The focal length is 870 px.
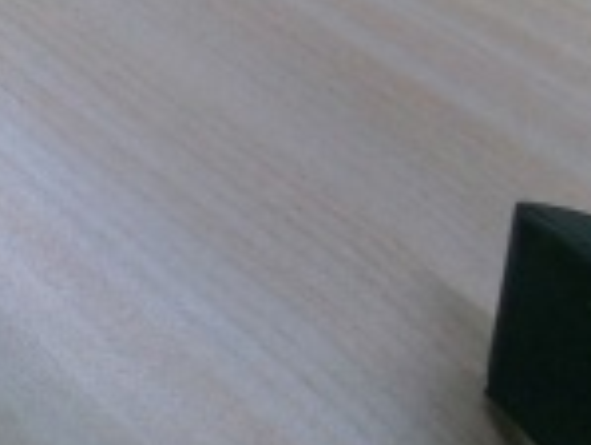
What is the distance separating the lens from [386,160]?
0.407 feet

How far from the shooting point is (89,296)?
10.6cm

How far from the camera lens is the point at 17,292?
0.104 metres

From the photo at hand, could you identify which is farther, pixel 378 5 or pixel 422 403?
pixel 378 5

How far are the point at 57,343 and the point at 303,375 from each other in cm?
3.0

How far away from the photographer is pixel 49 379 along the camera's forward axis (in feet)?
0.328

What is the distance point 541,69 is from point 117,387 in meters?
0.078

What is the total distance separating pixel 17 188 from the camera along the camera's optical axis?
11.1 centimetres

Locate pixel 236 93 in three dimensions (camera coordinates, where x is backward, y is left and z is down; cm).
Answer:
(-12.5, 0.9, -1.8)

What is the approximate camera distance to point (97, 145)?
116 mm

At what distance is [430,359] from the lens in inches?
4.39

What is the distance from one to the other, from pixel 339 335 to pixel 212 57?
0.147ft

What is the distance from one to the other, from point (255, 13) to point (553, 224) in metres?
0.062

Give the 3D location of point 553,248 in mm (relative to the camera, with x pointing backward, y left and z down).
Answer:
(-87, -23, 2)

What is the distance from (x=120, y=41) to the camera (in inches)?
4.93

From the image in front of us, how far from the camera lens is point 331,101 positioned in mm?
127

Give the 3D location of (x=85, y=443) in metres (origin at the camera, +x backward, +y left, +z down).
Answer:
(-0.098, 0.024, 0.026)

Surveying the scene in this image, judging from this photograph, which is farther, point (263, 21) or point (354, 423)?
point (263, 21)

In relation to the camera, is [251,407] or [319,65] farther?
[319,65]
